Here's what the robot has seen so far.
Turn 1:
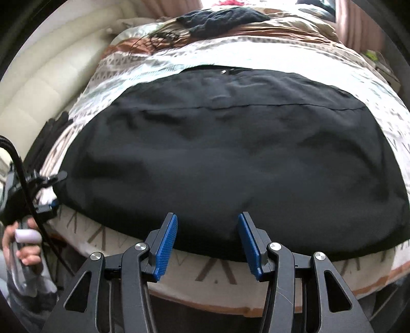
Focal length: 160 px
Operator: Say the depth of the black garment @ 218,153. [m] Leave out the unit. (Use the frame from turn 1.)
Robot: 0.186
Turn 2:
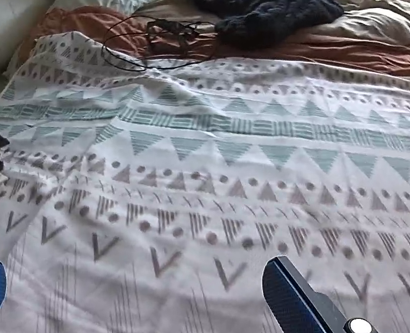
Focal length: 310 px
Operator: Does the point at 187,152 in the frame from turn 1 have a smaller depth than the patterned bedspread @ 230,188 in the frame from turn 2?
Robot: Yes.
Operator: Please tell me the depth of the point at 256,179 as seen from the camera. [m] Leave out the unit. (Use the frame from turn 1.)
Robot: 0.157
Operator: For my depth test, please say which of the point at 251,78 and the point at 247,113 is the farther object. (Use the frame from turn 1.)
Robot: point at 251,78
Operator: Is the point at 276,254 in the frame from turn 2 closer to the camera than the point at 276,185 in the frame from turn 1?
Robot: No.
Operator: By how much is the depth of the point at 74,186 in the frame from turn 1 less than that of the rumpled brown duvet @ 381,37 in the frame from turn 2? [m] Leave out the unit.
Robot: 0.657
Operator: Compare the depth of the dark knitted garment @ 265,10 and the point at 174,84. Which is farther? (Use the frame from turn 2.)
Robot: dark knitted garment @ 265,10
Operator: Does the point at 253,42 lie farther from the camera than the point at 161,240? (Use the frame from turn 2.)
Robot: Yes.
